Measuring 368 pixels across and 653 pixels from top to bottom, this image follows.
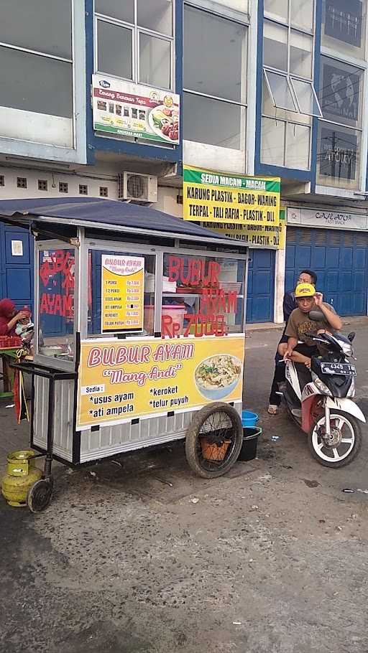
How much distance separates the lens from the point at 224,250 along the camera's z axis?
13.9 feet

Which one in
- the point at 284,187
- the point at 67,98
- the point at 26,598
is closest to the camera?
the point at 26,598

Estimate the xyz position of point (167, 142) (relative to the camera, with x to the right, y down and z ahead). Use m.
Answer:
(-0.34, -3.72, 10.20)

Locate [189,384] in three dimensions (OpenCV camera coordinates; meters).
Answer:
(0.04, 0.48, 4.11)

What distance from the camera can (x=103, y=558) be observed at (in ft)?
9.87

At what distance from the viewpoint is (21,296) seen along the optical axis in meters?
9.96

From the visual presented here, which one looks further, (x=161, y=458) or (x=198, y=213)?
(x=198, y=213)

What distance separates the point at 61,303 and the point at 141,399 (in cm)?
93

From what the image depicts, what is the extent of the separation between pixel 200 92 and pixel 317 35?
4.20m

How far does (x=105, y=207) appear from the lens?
3.63 m

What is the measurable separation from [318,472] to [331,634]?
6.94ft

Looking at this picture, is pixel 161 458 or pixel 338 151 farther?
pixel 338 151

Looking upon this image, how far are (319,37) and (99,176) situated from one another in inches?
283

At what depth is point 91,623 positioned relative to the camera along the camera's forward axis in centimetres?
245

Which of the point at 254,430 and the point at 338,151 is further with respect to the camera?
the point at 338,151

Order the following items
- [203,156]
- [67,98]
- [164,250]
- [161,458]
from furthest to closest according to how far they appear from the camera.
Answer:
1. [203,156]
2. [67,98]
3. [161,458]
4. [164,250]

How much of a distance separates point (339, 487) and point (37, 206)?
10.5ft

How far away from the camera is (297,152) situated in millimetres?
12938

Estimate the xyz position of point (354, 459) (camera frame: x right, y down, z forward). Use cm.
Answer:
(152, 119, 450)

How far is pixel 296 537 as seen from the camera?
331 cm

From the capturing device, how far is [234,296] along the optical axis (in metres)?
4.38

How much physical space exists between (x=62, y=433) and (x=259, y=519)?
1.52 meters

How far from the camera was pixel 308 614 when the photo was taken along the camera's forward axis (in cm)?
254
